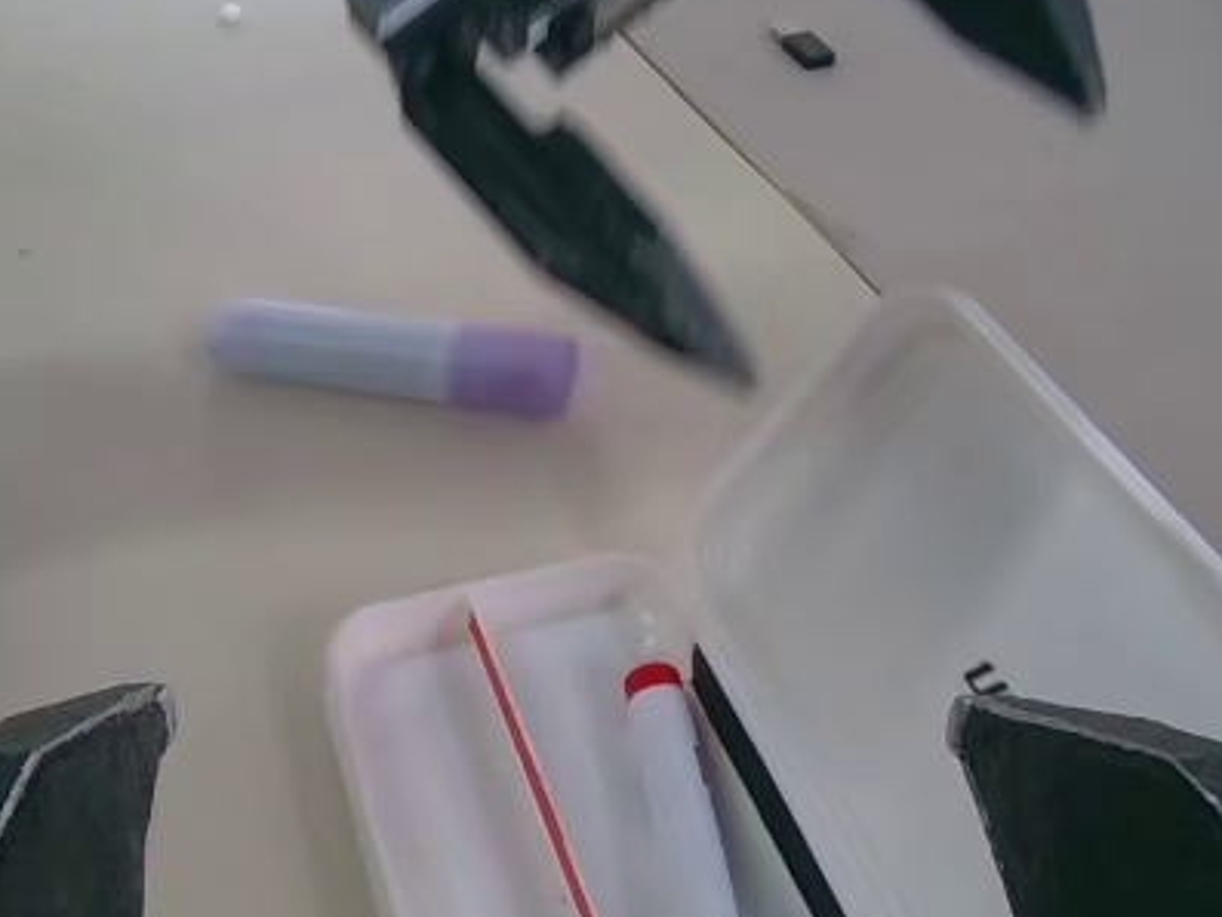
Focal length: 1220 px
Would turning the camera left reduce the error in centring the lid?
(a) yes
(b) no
(b)
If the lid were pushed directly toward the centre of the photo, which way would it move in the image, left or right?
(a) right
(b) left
(b)
